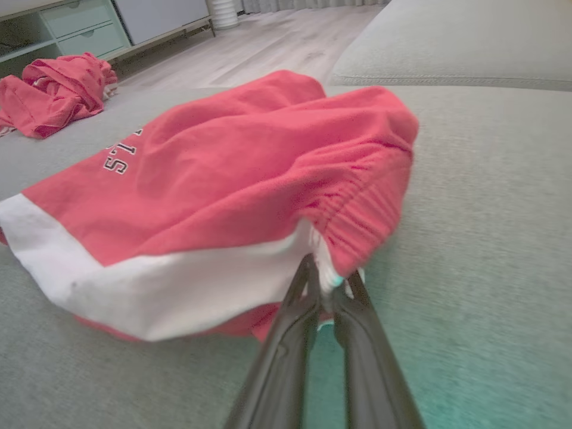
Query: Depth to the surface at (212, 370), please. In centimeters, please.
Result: Approximately 13.2 centimeters.
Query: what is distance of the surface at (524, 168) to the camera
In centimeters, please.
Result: Around 17.5 centimeters.
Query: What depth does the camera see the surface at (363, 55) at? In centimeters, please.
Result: Around 54.2 centimeters.
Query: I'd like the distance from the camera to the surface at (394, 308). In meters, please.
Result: 0.128 meters or so.
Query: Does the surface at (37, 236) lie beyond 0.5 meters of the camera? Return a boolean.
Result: False
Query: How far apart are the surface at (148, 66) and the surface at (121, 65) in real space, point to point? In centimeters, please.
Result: Best guess: 34.9 centimeters.
